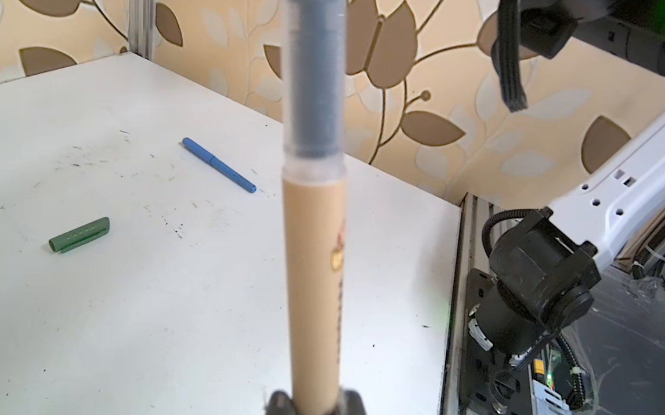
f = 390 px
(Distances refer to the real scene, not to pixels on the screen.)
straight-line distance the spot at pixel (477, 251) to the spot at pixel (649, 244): 29.0 cm.
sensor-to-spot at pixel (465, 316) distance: 47.0 cm.
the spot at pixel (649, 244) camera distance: 63.6 cm.
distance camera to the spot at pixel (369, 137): 74.0 cm.
